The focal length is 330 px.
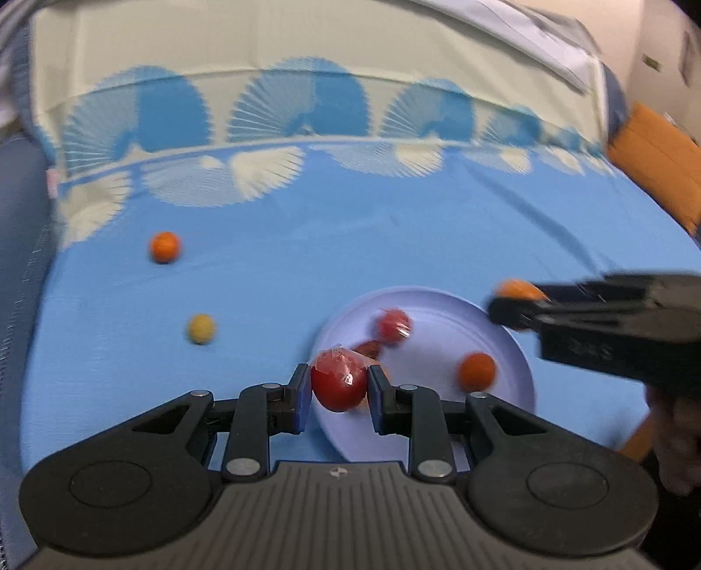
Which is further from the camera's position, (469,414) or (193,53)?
(193,53)

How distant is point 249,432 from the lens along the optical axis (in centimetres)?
7.5

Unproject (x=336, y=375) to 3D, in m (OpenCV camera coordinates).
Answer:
(-0.002, 0.035, 0.136)

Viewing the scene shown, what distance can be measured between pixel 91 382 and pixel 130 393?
0.048 m

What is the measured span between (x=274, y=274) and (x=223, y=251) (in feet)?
0.244

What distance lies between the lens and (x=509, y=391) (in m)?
0.268

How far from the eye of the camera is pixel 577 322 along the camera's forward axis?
0.119 meters

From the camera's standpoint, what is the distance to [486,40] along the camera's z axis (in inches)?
21.54

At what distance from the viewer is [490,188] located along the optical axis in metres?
0.550

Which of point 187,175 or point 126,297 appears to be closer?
point 126,297

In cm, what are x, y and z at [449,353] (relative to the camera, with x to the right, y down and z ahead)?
(10.3, 5.7, 29.8)

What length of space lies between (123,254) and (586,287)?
19.07 inches

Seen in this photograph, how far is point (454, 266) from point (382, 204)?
14.6 centimetres

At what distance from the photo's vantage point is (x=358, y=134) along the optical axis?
0.594 meters

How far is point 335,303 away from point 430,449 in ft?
0.895

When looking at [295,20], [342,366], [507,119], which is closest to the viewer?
[342,366]

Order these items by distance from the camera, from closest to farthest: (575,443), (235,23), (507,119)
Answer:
(575,443), (235,23), (507,119)

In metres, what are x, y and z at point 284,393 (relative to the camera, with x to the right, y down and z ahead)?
(-0.020, 0.035, 0.110)

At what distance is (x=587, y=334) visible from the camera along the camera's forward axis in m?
0.109

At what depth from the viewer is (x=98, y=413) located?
216 millimetres

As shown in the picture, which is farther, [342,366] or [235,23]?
[235,23]

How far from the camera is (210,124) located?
464 mm

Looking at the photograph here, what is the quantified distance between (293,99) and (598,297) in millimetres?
543
